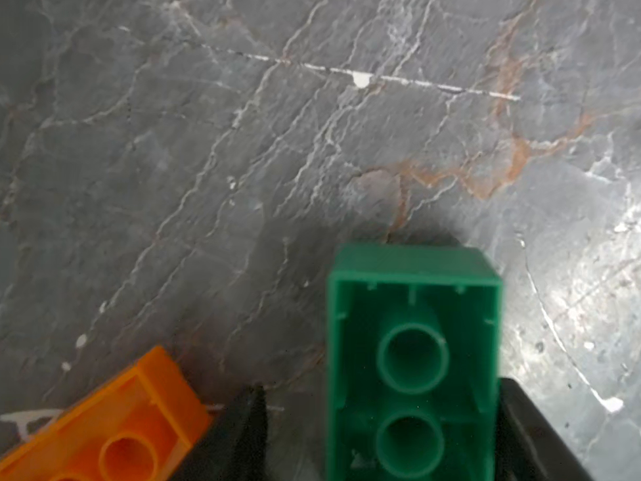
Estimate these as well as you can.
From where the picture was taken, pixel (296, 6) is about 9.2cm away.
The range from the camera to pixel (37, 243) is 11.4cm.
Pixel (141, 119) lies at roughly 10.4cm from the camera.
Seen from the camera, pixel (80, 424) lies at a depth of 11.1cm.
